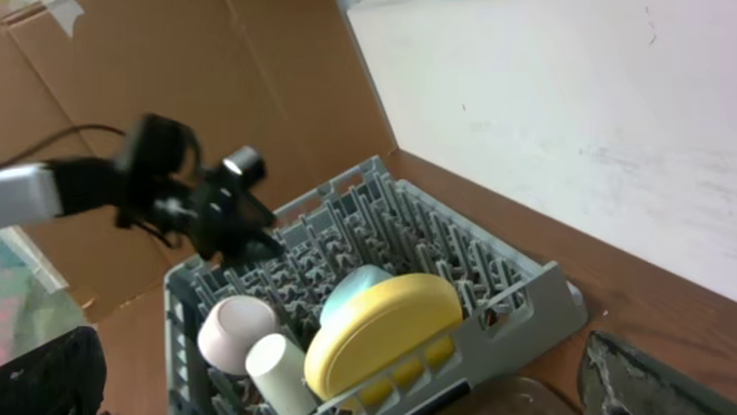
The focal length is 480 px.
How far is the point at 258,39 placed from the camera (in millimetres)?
974

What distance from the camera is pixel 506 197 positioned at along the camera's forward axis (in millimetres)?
859

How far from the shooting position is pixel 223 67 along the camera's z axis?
3.155ft

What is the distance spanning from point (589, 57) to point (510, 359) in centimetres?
34.6

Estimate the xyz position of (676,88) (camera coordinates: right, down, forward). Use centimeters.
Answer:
(29.0, -11.3, 46.8)

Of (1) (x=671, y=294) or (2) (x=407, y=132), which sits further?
(2) (x=407, y=132)

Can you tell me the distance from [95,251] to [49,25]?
1.490 ft

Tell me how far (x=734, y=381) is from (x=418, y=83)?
0.657 m

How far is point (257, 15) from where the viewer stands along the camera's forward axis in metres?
0.959

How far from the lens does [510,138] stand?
2.476ft

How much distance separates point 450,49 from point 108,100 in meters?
0.651

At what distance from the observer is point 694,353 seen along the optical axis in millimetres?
508

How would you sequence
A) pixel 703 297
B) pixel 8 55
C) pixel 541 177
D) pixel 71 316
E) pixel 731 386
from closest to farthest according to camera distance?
pixel 731 386 < pixel 703 297 < pixel 541 177 < pixel 8 55 < pixel 71 316

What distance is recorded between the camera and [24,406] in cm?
7.2

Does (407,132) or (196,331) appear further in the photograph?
(407,132)

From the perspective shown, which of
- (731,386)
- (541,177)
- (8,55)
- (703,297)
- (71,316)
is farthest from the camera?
(71,316)

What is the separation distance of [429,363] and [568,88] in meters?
0.363

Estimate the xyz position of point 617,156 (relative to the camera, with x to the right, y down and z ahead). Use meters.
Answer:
(0.290, -0.060, 0.579)

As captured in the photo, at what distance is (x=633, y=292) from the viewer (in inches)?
23.50

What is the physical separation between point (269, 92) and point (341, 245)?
0.380 meters

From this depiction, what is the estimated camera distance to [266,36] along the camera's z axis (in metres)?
0.977

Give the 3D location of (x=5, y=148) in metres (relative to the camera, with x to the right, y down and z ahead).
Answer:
(-0.689, -0.111, 0.857)

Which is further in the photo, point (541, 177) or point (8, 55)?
point (8, 55)
